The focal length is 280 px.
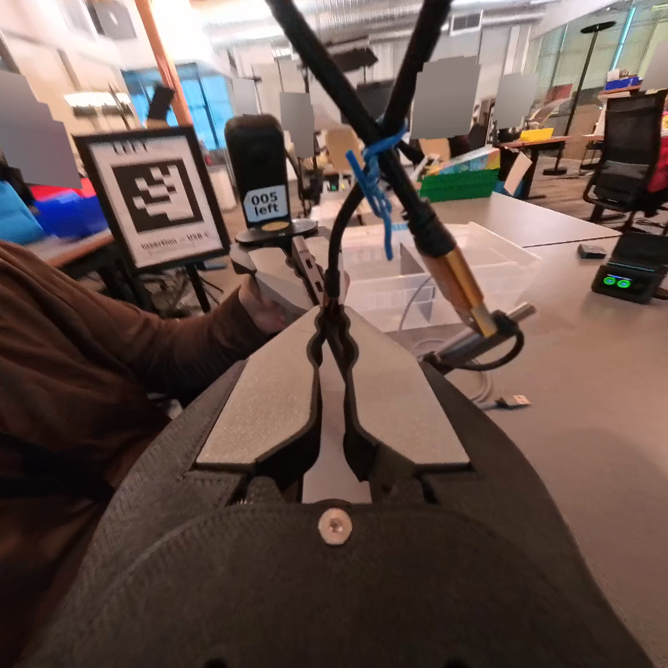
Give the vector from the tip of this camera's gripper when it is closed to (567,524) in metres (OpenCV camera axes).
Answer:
(0.187, 0.167, 0.071)

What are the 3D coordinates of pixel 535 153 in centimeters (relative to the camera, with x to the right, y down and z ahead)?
(267.1, -238.1, 370.7)

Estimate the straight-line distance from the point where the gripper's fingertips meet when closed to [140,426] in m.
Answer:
0.330

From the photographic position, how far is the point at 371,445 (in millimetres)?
69

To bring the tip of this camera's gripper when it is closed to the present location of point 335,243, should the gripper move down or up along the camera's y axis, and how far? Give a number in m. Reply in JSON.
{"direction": "up", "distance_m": 0.024}

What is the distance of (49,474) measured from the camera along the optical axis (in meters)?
0.244

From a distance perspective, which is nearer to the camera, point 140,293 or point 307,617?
point 307,617

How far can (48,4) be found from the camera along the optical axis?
3.376 metres

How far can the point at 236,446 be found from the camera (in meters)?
0.067

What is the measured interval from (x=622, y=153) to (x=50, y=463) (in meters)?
3.105

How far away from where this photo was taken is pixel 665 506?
0.226 m

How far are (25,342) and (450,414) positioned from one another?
1.251 feet

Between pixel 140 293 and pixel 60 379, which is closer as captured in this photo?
pixel 60 379

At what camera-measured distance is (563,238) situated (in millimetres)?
698

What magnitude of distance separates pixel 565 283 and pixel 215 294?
2.469 metres

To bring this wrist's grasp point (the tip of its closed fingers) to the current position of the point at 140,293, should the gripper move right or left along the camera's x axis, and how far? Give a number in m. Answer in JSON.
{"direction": "left", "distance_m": 1.347}

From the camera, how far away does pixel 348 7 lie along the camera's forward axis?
437.1 cm

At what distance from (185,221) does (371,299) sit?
0.543 meters

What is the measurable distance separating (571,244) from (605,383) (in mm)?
502

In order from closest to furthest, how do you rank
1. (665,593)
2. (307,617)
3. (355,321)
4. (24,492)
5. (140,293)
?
1. (307,617)
2. (355,321)
3. (665,593)
4. (24,492)
5. (140,293)

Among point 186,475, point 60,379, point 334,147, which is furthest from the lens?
point 334,147

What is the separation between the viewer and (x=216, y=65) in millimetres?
4819

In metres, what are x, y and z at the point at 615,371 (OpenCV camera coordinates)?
(0.345, 0.045, 0.343)

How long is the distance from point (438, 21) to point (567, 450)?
0.343 m

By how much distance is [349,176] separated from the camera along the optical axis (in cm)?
178.4

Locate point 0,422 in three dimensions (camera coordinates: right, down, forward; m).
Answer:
(-0.277, 0.074, 0.233)

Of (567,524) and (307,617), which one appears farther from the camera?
(567,524)
